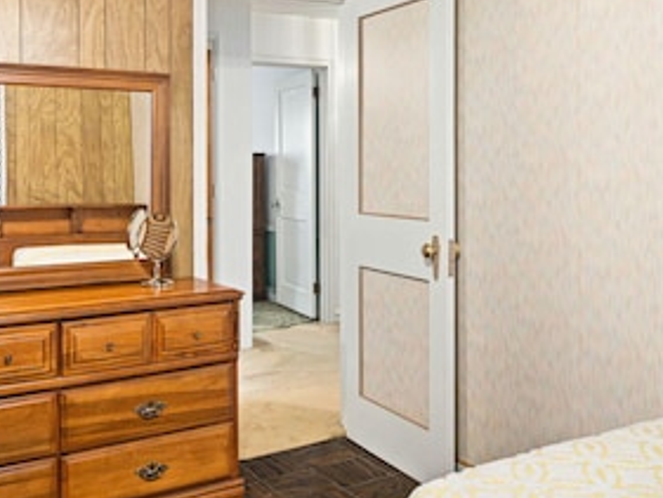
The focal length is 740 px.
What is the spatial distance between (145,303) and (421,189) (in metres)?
1.24

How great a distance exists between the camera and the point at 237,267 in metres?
5.45

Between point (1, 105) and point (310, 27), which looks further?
point (310, 27)

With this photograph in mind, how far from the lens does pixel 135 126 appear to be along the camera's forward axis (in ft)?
9.88

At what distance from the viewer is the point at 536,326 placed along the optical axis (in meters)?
2.77

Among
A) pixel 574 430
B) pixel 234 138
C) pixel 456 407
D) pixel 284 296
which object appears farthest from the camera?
pixel 284 296

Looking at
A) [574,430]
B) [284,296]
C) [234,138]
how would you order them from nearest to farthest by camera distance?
[574,430] → [234,138] → [284,296]

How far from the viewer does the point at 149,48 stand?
119 inches

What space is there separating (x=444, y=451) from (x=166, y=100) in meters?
1.86

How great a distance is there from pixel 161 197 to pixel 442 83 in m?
1.25

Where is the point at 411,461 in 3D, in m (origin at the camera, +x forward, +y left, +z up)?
(3.31, -0.34, -0.91)

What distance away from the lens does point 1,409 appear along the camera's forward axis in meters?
2.41

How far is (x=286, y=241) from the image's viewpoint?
6.87 metres

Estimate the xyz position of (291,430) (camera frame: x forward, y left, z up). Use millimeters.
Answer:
(3813, 207, -909)

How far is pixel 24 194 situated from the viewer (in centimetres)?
279

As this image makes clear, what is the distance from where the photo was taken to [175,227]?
3036 millimetres

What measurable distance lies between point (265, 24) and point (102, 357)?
3739 millimetres

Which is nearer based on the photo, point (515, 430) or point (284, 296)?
point (515, 430)

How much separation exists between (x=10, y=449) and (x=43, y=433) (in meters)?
0.11

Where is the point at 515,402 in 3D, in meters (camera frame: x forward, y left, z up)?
(2.88, -0.69, -0.57)

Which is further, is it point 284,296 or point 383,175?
point 284,296

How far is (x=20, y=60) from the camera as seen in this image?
2759 millimetres

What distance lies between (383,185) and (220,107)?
2333mm
